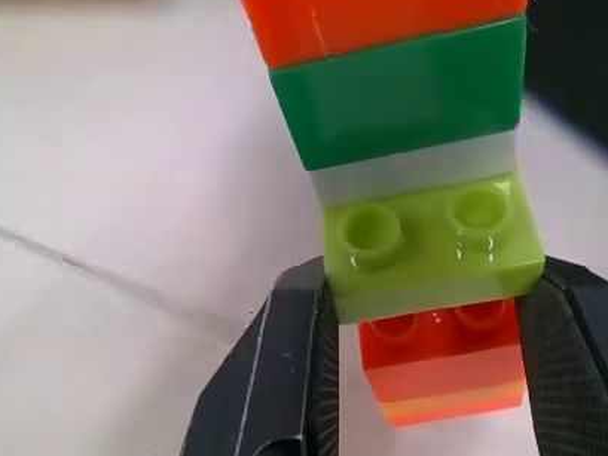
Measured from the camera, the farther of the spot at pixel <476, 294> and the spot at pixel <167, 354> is the spot at pixel <167, 354>.
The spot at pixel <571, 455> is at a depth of 6.7 cm.
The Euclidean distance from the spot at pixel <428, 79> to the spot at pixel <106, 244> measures 17.0 cm.
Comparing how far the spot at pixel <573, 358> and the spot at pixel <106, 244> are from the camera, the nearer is the spot at pixel <573, 358>.
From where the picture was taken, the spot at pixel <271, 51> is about 7.4 cm away.
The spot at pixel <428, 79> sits 7.5 cm from the camera.
